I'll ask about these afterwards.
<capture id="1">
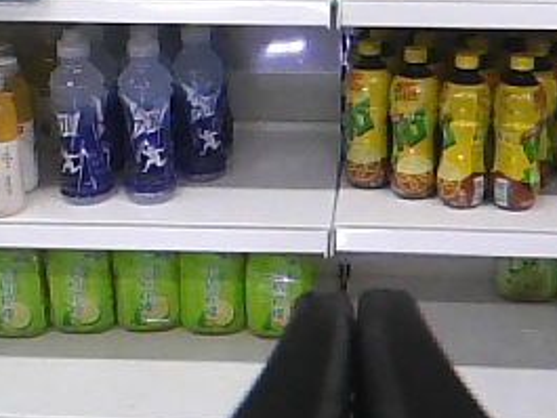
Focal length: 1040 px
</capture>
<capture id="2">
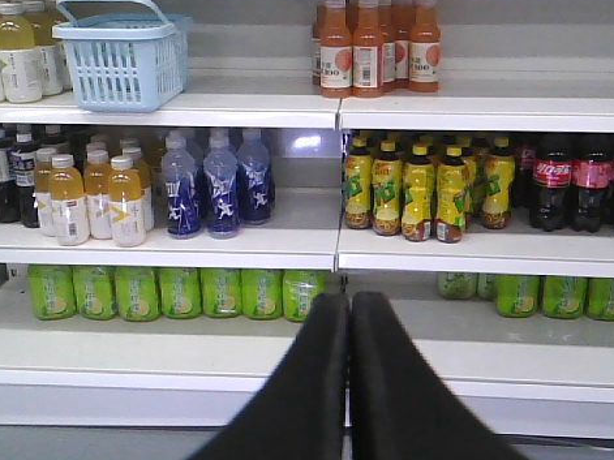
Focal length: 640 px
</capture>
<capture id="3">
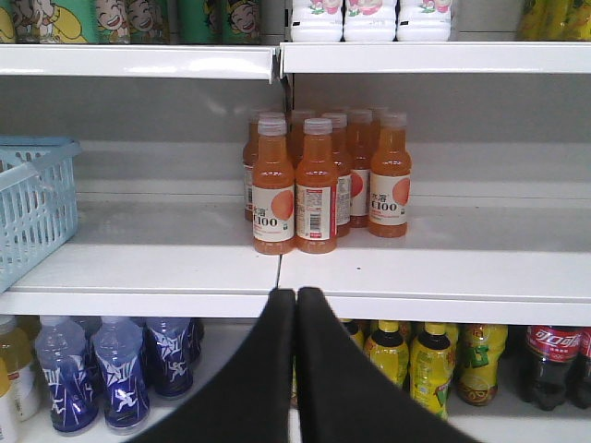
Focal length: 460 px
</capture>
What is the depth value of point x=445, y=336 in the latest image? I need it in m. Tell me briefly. 0.68 m.
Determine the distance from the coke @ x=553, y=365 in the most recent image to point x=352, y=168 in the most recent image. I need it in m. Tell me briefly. Roughly 0.46 m in a straight line.
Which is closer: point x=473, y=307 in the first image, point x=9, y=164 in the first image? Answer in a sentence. That's point x=9, y=164 in the first image.
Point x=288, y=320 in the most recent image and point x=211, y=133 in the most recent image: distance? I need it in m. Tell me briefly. Around 0.80 m.
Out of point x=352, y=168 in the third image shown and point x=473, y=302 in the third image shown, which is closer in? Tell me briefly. Going with point x=473, y=302 in the third image shown.
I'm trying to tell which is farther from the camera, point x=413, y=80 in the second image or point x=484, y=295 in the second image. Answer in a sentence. Point x=484, y=295 in the second image is the more distant one.
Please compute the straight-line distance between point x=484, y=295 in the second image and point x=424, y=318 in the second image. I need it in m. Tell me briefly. About 0.18 m apart.
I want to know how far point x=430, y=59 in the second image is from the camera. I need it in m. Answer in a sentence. I'd estimate 1.31 m.
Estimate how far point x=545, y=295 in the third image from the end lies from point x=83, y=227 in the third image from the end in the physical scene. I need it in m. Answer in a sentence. The distance is about 0.72 m.
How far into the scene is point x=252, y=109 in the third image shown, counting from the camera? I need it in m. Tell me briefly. Roughly 0.85 m.
